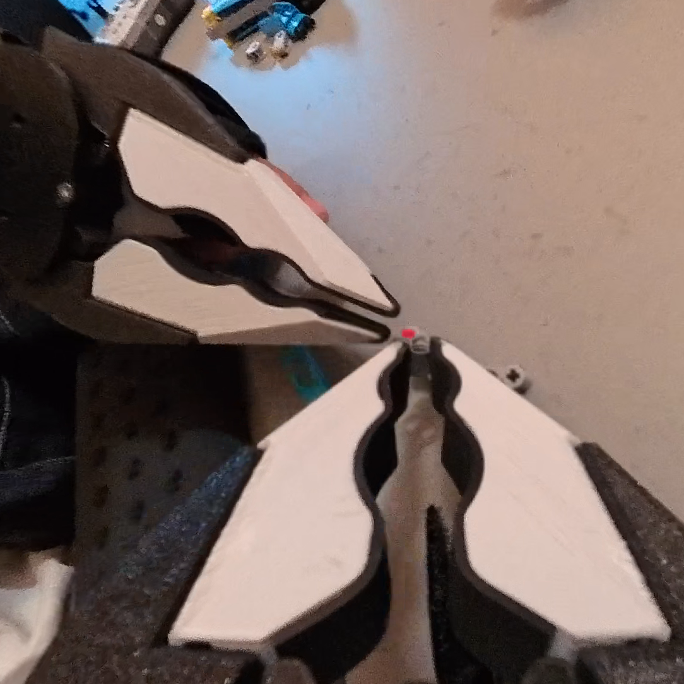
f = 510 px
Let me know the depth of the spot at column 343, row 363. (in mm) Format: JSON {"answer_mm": 218}
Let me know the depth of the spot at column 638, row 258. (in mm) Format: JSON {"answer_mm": 156}
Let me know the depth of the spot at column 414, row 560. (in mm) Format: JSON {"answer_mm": 158}
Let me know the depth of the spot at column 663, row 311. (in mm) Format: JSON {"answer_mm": 144}
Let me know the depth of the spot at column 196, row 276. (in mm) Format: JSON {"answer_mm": 187}
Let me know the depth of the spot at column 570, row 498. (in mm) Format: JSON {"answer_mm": 76}
